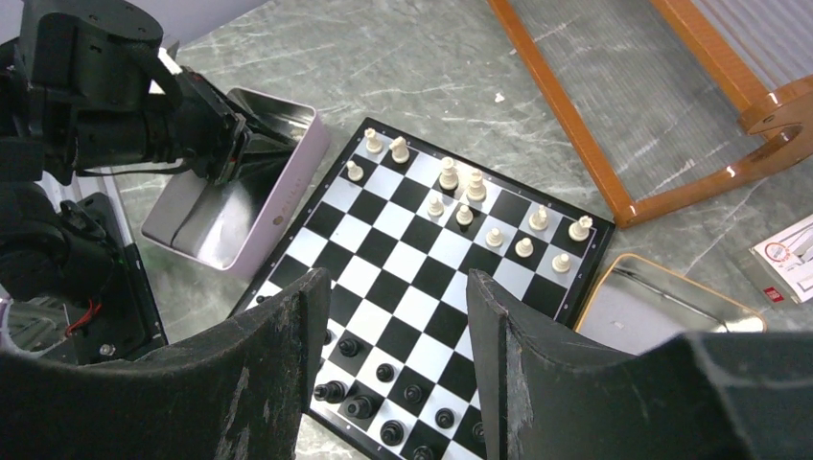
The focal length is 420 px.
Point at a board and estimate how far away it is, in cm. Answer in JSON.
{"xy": [399, 254], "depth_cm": 39.9}
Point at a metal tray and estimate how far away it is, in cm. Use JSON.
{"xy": [647, 306], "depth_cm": 36.8}
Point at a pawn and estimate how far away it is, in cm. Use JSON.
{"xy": [374, 144], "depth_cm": 44.3}
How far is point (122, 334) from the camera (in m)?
0.410
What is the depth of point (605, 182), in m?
0.393
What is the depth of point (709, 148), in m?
0.418
